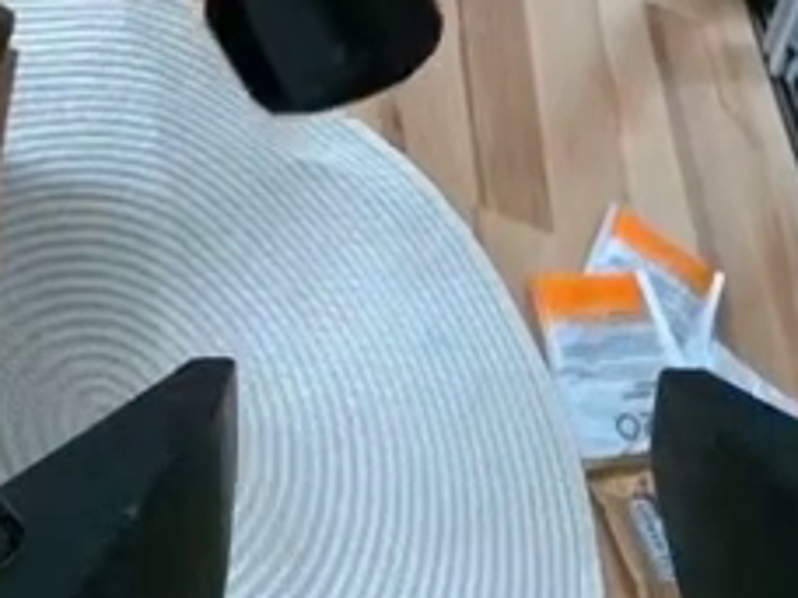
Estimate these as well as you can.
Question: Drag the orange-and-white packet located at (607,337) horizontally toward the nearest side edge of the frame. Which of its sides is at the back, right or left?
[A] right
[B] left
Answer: [B] left

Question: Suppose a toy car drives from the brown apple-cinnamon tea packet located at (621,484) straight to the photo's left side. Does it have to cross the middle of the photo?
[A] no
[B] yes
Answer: [B] yes

